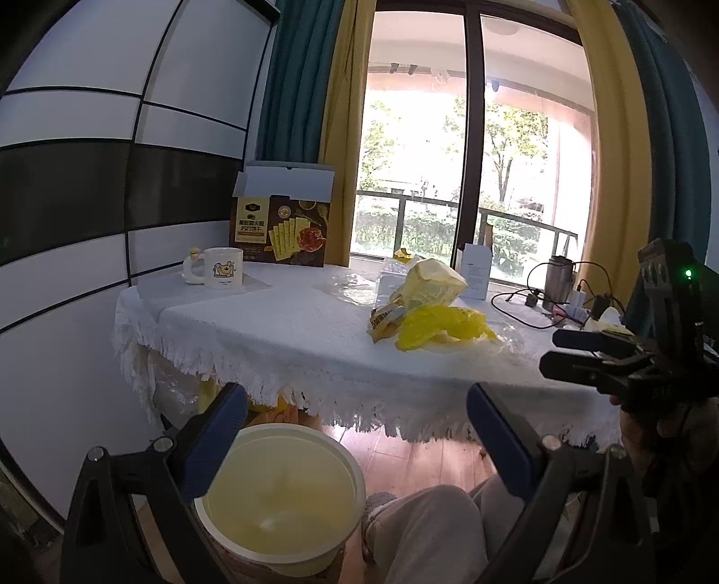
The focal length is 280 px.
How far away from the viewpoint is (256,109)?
2.822 feet

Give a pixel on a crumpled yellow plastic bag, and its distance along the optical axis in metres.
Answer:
[443,330], 0.423 metres

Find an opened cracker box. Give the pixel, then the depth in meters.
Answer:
(280, 230), 0.845 meters

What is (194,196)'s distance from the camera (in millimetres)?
755

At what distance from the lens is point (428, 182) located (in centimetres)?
234.4

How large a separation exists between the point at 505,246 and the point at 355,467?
8.563 ft

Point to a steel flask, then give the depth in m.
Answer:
[557, 283], 0.665 m

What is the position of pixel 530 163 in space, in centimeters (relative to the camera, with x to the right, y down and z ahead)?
(183.0, -148.7, 218.5)

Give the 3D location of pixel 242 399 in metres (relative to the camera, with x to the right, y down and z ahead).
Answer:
(-0.047, 0.039, 0.104)

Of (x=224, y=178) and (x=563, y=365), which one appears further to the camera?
(x=224, y=178)

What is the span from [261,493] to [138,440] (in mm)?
586

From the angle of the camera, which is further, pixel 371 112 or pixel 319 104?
pixel 371 112

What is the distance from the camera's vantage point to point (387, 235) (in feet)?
8.52

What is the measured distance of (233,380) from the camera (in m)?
0.42

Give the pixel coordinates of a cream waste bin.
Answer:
(284, 499)

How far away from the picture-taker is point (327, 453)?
0.37m

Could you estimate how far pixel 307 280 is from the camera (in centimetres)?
72.9

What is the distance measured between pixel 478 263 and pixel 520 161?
8.027ft

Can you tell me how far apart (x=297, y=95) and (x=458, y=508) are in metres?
1.24

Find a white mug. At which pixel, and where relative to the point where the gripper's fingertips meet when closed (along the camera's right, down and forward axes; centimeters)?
(219,267), offset (-30.1, -12.1, 42.9)

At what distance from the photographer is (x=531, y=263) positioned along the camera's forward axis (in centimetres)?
232.8

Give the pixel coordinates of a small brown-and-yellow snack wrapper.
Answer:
(383,320)

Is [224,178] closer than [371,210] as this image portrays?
Yes
